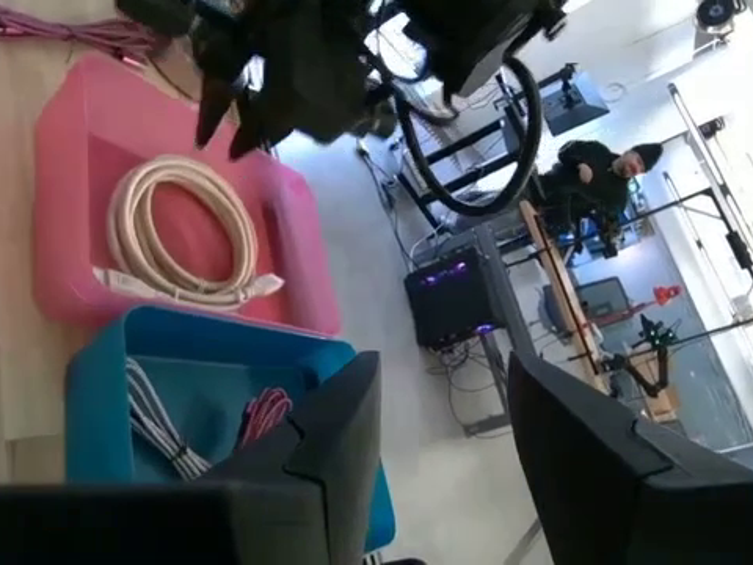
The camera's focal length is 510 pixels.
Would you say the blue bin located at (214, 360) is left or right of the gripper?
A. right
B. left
B. left

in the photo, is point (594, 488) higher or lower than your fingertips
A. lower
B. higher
A. lower

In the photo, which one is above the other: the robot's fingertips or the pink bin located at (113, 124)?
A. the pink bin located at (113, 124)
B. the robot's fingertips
A. the pink bin located at (113, 124)

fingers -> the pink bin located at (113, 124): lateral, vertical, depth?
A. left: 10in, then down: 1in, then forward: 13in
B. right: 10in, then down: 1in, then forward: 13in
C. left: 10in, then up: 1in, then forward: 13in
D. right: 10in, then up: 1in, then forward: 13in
C. left: 10in, then up: 1in, then forward: 13in

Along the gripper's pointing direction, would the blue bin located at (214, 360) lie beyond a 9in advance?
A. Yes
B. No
A. Yes

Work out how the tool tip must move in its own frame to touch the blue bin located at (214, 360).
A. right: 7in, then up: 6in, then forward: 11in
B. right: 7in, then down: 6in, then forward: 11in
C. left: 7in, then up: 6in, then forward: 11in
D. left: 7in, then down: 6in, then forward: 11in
D. left: 7in, then down: 6in, then forward: 11in

